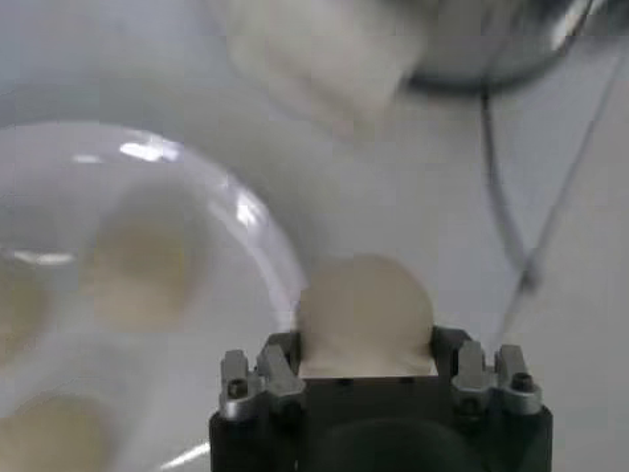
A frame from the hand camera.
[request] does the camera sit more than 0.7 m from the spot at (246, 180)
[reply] no
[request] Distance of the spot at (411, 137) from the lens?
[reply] 43.4 cm
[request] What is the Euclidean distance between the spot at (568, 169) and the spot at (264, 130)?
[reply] 36.0 cm
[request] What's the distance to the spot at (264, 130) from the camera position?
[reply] 39.3 cm
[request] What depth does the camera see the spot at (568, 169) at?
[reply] 49.2 cm
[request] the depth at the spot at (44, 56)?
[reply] 34.6 cm
